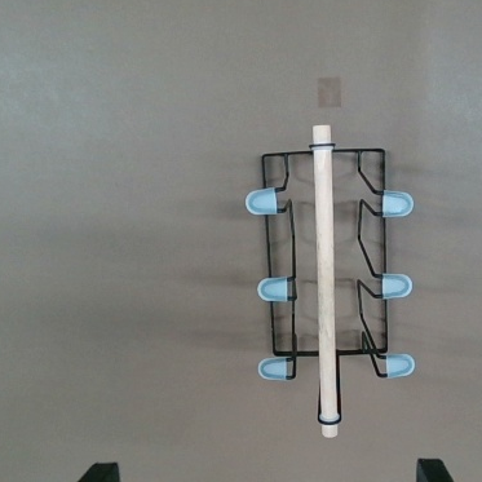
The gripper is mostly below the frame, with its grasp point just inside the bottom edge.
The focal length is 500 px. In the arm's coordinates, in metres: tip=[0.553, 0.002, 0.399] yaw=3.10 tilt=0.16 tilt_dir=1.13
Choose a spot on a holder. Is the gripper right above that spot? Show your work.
Holder: at (324, 275)
Going straight down, the gripper lands at: (315, 251)
Offset right in the picture ≈ 0.013 m
Offset up in the picture ≈ 0.013 m, ignoring height (the point only appears below the landing spot because of the viewpoint)
Picture right, in the arm's axes = (cos(yaw), sin(yaw)) = (cos(3.10), sin(3.10)) = (-0.999, 0.042)
Picture up, in the arm's axes = (-sin(yaw), cos(yaw)) = (-0.042, -0.999)
Move = offset right × picture right + offset up × picture up = 0.013 × (-0.999, 0.042) + 0.013 × (-0.042, -0.999) = (-0.014, -0.012) m
Target = tip + move = (0.553, 0.002) + (-0.014, -0.012) = (0.539, -0.010) m
Distance to move = √((-0.014)² + (-0.012)²) = 0.018 m
Lined up (within 0.02 m)? 0.018 < 0.02, so yes
